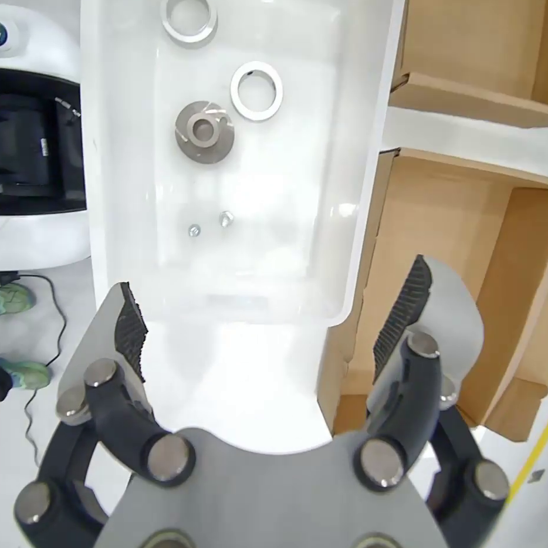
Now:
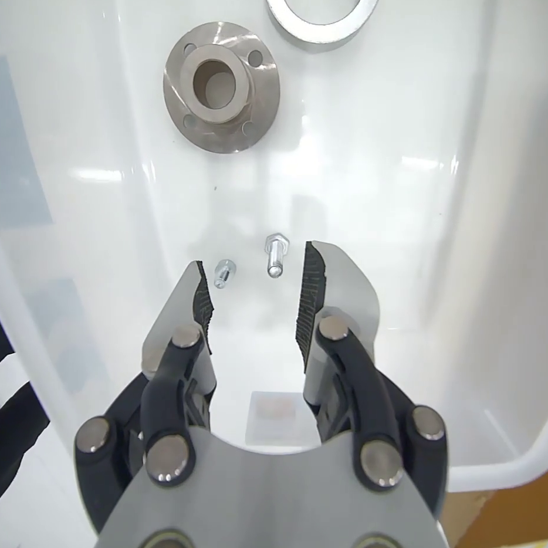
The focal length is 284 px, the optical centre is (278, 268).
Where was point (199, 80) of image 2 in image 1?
[195, 126]
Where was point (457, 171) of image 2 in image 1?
[323, 187]
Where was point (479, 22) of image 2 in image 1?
[330, 117]
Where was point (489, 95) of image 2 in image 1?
[336, 151]
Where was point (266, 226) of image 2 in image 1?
[221, 207]
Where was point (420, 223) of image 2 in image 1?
[305, 213]
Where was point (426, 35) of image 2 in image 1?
[305, 121]
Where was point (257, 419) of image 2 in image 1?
[210, 302]
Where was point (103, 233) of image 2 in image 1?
[121, 201]
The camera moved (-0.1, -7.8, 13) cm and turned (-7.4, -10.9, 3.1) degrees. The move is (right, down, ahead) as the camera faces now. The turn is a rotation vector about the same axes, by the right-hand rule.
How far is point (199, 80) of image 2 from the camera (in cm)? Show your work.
In image 1: (195, 126)
Lens distortion: small
Corrected for the turn = (195, 126) rotated by (7.4, 10.9, -3.1) degrees = (239, 87)
Disparity in x = 239 - 199 = 40 px
Pixels from centre = 239 - 278 = -39 px
Depth = (focal length · move right - pixels from centre · move ahead) / disparity = (284 · (-0.1) - (-39) · 13) / 40 = (-28.4 - (-507)) / 40 = 478.6 / 40 = 12.0 cm
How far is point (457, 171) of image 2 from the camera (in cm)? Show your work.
In image 1: (323, 187)
Lens distortion: too large to triangulate
Depth ≈ 15.4 cm
